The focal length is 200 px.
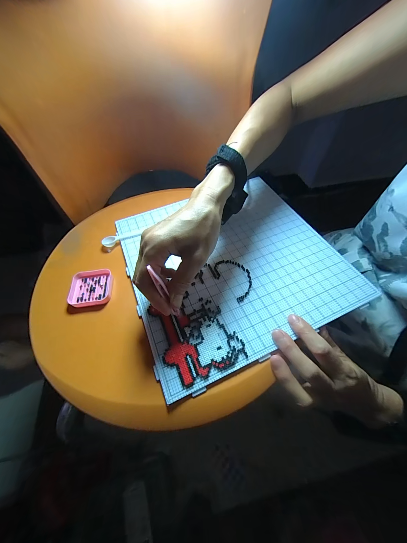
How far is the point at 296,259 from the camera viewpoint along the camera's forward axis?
0.284m

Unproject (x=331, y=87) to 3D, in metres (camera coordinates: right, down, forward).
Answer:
(0.149, -0.214, 0.235)

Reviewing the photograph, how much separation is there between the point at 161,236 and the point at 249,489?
2.000 feet

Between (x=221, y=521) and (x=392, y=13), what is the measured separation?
810mm

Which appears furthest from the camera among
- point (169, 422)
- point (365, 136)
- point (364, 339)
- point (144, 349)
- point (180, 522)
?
point (365, 136)

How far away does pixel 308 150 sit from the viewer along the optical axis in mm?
821

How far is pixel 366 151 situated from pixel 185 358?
3.598ft

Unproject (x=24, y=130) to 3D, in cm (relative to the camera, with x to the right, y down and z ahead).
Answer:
(-21.5, -17.0, 24.3)

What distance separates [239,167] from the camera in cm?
24.0

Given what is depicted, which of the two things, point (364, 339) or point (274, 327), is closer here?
point (274, 327)

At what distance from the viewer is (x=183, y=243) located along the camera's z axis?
19.7cm

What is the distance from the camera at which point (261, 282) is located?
0.872 feet

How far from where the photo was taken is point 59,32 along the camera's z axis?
21.7 cm

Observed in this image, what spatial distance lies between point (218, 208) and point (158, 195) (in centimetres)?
20.3

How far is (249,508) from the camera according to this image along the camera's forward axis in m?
0.435

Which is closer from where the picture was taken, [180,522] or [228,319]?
[228,319]

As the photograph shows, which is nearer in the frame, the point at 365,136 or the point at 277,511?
the point at 277,511

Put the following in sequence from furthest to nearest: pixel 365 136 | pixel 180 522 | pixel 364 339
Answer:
pixel 365 136 > pixel 180 522 > pixel 364 339

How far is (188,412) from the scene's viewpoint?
195 millimetres

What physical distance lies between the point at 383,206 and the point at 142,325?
335mm

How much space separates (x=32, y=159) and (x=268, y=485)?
771 millimetres

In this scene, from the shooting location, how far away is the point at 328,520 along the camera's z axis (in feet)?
1.346

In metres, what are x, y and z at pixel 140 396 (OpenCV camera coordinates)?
(-0.062, 0.123, 0.199)
